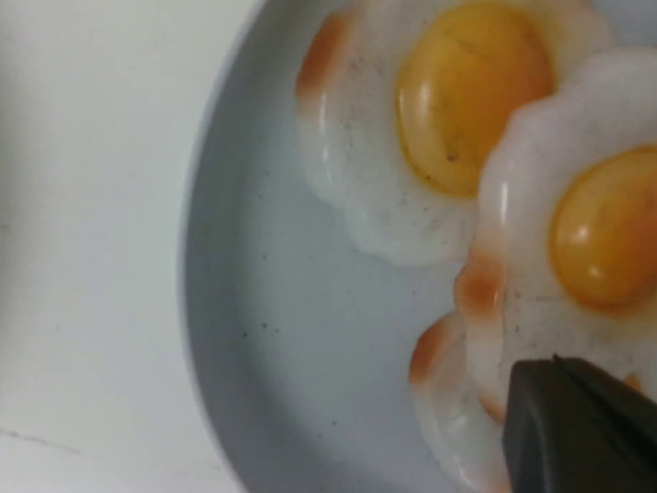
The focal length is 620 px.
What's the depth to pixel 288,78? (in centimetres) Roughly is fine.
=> 13 cm
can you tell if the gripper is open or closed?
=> not clear, only a dark tip shows
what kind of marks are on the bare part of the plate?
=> there are a few small dark specks scattered on it.
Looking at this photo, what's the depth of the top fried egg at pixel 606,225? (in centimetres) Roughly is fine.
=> 14 cm
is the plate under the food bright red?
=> no, it's grey
